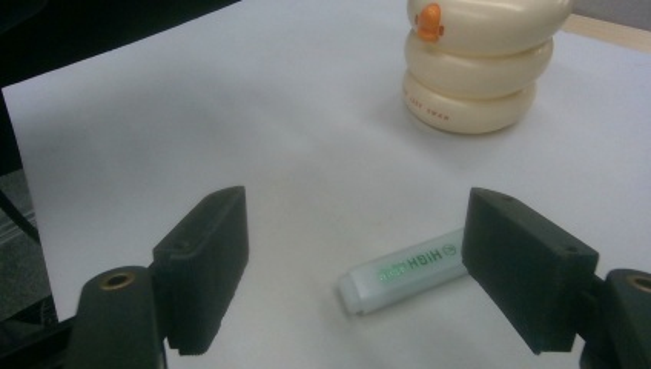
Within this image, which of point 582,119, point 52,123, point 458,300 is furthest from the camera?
point 52,123

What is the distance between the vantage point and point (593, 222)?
0.660 feet

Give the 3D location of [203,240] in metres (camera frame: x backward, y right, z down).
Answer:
(-0.071, -0.026, 0.012)

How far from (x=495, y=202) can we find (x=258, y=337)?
14.3 centimetres

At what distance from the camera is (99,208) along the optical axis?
25.3 centimetres

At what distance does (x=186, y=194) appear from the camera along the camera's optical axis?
9.96 inches

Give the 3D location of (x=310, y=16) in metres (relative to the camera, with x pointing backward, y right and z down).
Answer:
(-0.443, -0.019, -0.224)

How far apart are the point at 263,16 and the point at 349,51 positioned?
0.546 ft

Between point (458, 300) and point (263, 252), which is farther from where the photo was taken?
point (263, 252)

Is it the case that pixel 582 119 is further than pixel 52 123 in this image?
No

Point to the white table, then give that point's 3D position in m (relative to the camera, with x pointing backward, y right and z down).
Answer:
(192, 99), at (-0.339, -0.135, -0.087)

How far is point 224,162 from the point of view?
0.27 meters

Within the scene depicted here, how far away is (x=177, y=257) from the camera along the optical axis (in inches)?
2.58

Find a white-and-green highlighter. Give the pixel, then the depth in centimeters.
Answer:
(403, 269), 17.9 centimeters

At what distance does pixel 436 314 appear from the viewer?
176 mm

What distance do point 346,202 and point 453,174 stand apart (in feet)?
0.26

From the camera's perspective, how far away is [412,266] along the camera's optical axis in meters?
0.18

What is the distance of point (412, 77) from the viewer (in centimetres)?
26.4

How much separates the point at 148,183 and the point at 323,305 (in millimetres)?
174
